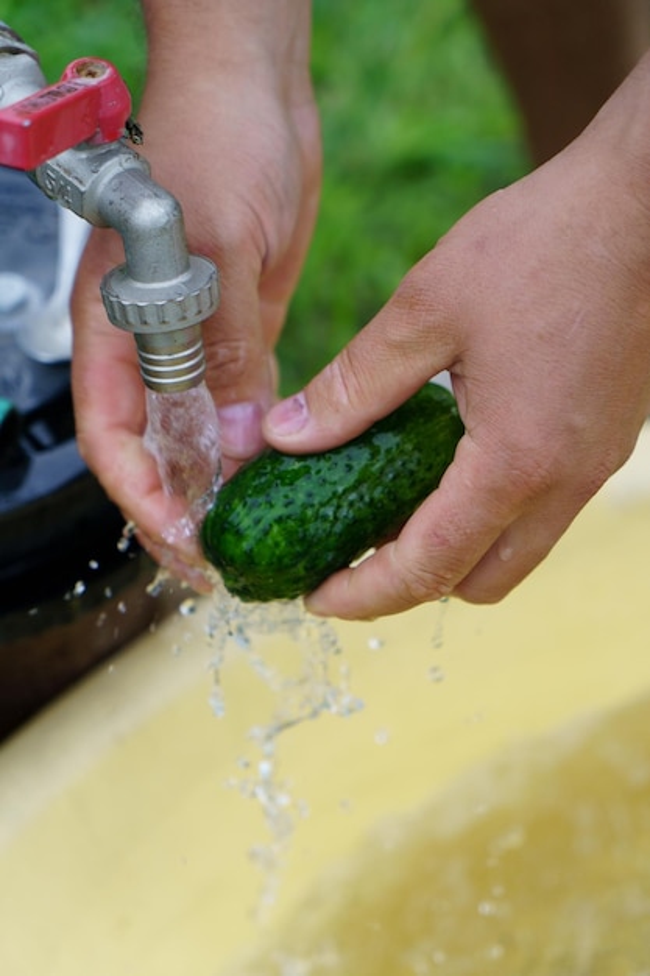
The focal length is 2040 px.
* **the cucumber at (326,499) aperture needed:** 4.6 cm
* **the knurled metal nut estimated length:** 3.4 cm
* **the cucumber at (326,499) distance to camera:** 69.2 cm
